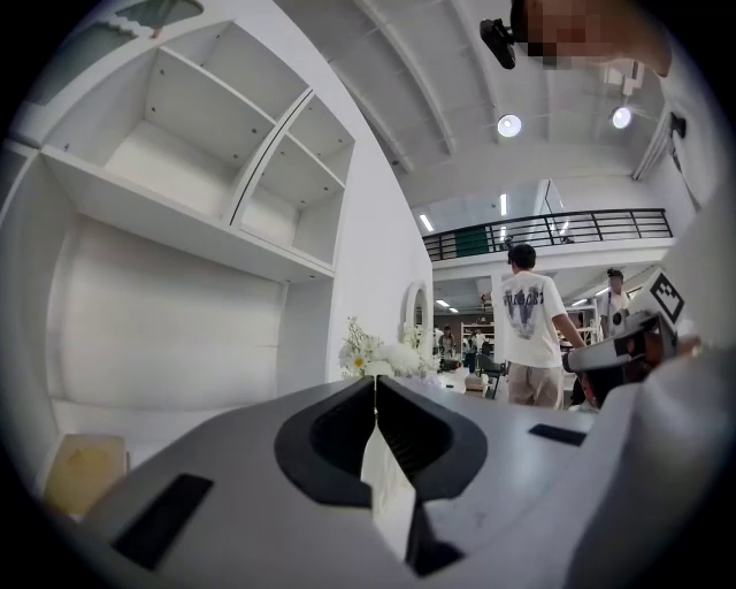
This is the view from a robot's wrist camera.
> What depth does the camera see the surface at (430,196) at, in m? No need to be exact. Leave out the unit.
3.89
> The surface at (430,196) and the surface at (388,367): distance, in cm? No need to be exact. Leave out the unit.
470
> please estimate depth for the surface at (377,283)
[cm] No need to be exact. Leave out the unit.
109
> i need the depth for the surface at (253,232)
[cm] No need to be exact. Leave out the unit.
29
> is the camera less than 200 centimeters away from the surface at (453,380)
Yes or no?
yes
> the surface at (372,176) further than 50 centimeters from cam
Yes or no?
yes
